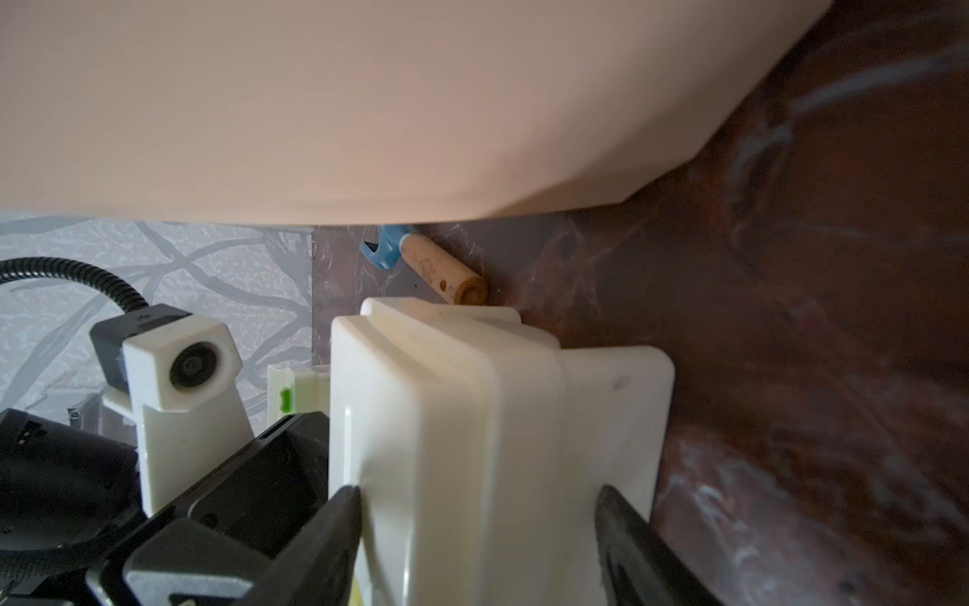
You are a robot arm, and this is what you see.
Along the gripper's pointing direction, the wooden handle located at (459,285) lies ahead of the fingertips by 10.8 cm.
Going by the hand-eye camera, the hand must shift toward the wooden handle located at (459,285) up.
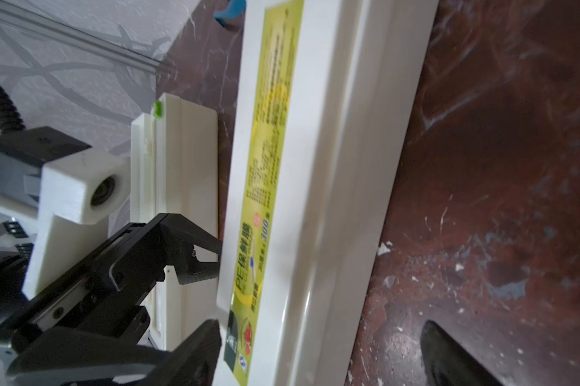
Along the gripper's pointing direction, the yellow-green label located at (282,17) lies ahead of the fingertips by 8.2 cm.
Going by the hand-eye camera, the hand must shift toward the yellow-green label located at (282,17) up.
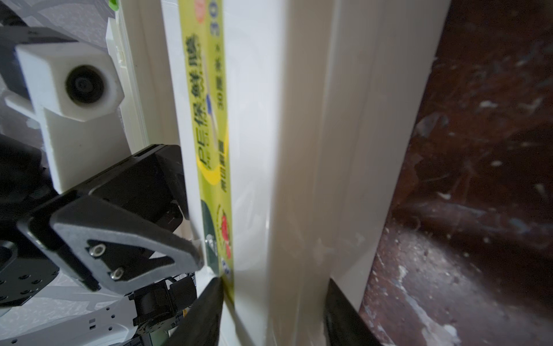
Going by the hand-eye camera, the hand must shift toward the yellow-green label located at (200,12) up.
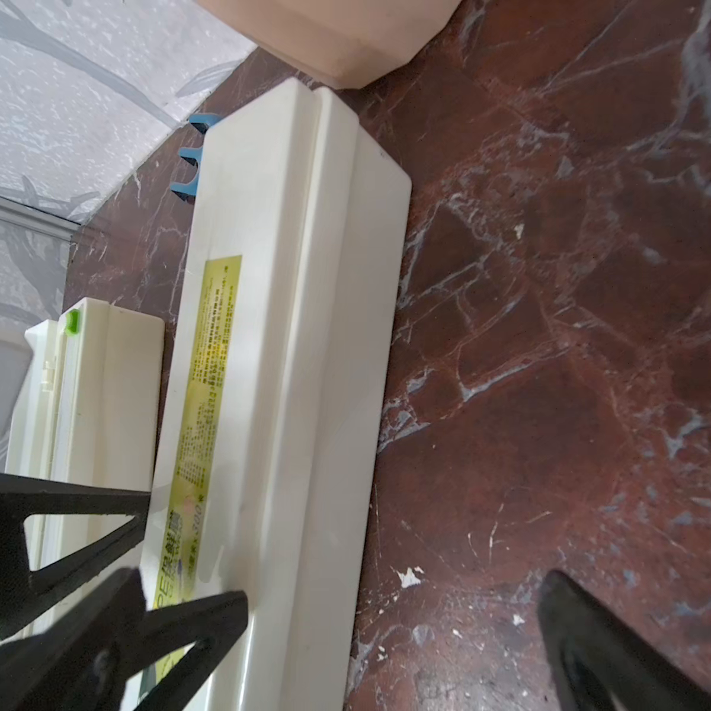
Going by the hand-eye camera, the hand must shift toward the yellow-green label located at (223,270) up.
